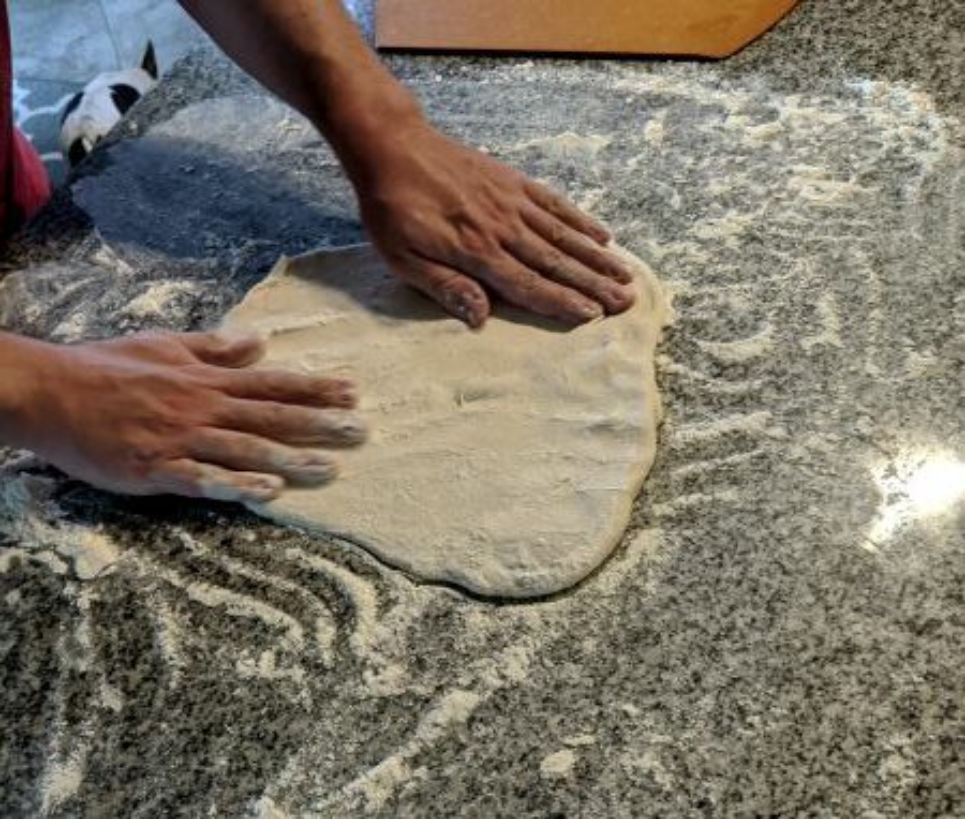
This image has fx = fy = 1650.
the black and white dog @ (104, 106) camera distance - 2596 mm
